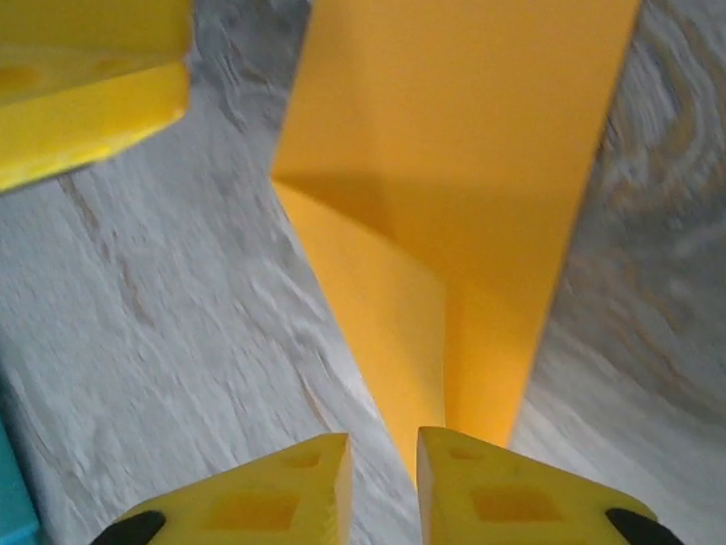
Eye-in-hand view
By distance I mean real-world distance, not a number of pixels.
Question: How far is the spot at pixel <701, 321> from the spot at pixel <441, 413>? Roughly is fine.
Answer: 7 centimetres.

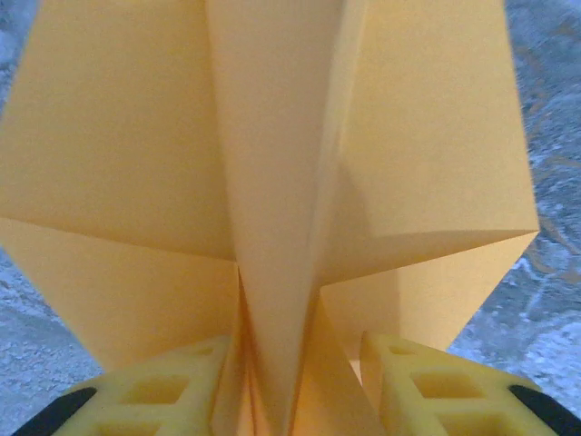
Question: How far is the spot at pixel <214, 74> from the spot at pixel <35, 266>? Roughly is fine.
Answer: 6 centimetres.

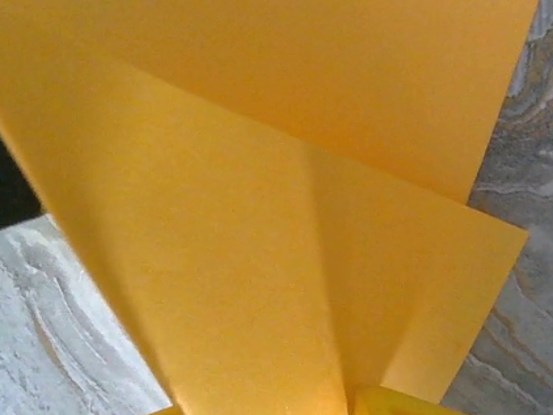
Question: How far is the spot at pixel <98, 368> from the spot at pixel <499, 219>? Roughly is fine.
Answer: 10 centimetres.

